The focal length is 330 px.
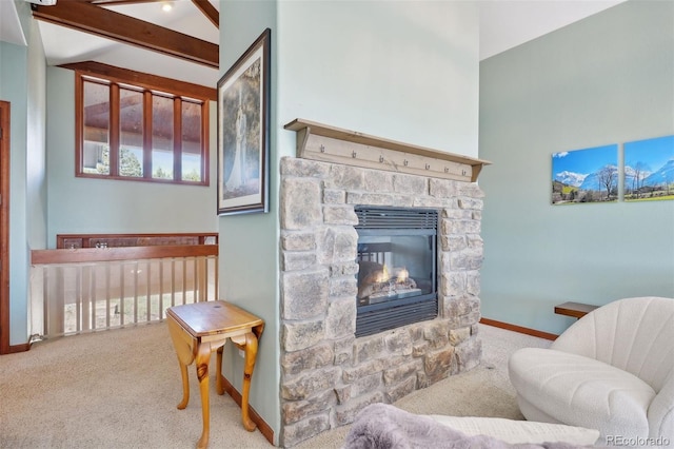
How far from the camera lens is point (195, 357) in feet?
5.65

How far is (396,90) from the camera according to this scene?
2.30 meters

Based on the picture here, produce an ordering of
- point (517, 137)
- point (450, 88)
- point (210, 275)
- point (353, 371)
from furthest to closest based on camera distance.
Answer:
1. point (210, 275)
2. point (517, 137)
3. point (450, 88)
4. point (353, 371)

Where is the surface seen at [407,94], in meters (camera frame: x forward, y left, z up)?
(2.36, -0.50, 0.93)

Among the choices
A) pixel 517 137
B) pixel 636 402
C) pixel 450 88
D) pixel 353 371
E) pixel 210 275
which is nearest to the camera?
pixel 636 402

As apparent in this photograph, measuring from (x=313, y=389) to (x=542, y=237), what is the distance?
10.00 ft

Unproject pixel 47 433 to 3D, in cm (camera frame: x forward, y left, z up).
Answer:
(187, 163, -118)

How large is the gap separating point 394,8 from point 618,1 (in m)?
2.40

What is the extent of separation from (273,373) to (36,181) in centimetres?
382

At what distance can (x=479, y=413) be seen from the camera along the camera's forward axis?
2145 millimetres

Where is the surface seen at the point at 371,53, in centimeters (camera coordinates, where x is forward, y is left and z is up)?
(217, -22, 112)

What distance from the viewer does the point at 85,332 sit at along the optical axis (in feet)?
11.8

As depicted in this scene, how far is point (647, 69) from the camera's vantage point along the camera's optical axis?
9.66ft

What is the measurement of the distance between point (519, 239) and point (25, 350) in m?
5.15

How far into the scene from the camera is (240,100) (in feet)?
7.04

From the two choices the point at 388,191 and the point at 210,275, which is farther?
the point at 210,275

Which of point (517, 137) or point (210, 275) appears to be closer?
point (517, 137)

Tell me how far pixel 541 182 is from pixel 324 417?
10.7 ft

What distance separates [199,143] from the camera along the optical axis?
579cm

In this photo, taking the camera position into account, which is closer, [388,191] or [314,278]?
[314,278]

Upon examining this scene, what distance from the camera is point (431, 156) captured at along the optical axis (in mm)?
2432

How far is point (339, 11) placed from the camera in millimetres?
2008

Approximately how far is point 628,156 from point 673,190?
446 mm
